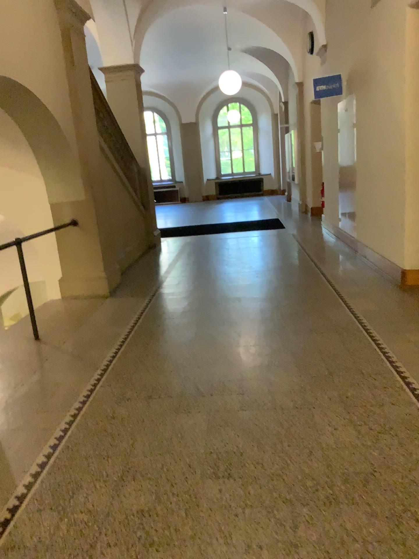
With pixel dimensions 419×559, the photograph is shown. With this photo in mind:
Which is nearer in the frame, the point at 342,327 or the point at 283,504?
the point at 283,504

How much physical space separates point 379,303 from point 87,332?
277cm

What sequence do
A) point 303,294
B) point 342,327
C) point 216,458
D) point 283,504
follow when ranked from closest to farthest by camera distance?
point 283,504 → point 216,458 → point 342,327 → point 303,294

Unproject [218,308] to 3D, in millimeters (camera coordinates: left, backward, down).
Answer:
(-99, -4742, 351)

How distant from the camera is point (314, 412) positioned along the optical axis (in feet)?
8.83

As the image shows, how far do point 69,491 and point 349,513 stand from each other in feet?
4.15

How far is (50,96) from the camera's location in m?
4.70

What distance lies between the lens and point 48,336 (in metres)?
4.39

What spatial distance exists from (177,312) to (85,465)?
2.44 metres

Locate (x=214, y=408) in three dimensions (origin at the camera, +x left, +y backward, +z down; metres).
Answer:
(-0.03, -2.85, 0.83)

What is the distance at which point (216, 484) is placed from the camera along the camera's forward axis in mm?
2166

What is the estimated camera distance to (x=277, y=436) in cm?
250

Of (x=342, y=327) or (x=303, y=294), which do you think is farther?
(x=303, y=294)

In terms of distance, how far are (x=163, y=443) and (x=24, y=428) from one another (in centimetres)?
90

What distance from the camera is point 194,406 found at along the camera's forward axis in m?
2.89

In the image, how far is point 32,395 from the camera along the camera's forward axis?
3.22 m

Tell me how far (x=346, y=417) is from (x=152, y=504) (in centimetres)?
118

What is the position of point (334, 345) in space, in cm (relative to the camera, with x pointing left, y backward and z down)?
(-97, -360, 55)

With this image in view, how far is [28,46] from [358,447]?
13.7ft

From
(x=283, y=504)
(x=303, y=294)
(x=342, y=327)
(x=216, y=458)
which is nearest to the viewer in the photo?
(x=283, y=504)

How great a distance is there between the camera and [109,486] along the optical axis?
2.21 m

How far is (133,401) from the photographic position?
118 inches
